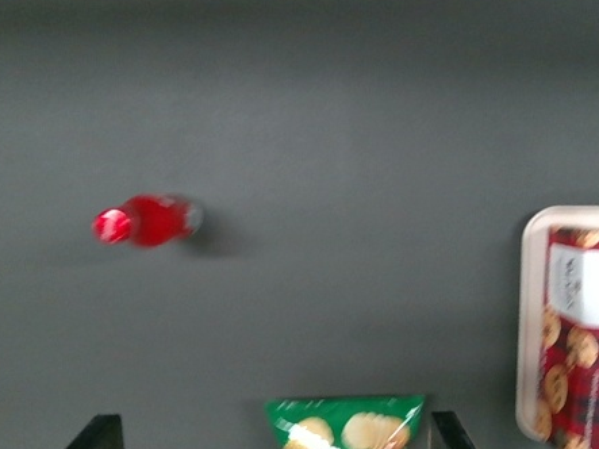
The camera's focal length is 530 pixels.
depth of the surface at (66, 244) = 61.1 cm
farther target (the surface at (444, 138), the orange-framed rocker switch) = Not in view
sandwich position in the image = Not in frame
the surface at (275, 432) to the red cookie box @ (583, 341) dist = 33.2 cm
